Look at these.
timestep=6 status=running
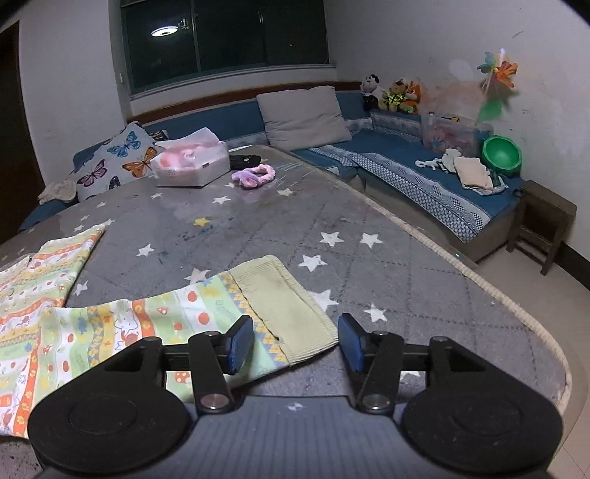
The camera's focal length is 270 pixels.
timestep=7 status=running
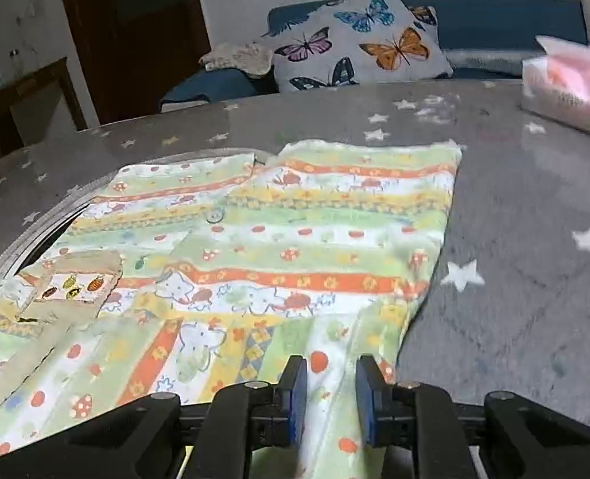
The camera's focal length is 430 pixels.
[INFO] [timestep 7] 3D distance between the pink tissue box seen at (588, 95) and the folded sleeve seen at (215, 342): 371 millimetres
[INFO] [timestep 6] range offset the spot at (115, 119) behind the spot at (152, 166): 1024 millimetres
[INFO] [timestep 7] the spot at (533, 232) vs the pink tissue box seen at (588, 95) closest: The spot at (533, 232)
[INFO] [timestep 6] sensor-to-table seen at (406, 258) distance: 222 millimetres
